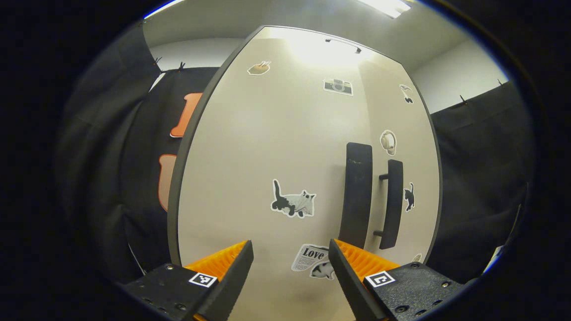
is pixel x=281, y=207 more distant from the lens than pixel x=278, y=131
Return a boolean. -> false
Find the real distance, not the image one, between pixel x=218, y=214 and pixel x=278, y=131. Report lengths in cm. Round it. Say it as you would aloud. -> fifteen centimetres
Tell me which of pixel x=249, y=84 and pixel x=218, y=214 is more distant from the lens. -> pixel x=249, y=84
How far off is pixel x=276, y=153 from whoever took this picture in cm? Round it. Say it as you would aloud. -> twenty-one centimetres
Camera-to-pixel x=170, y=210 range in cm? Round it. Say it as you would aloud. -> seventeen centimetres
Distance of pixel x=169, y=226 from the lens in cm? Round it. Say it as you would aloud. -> sixteen centimetres
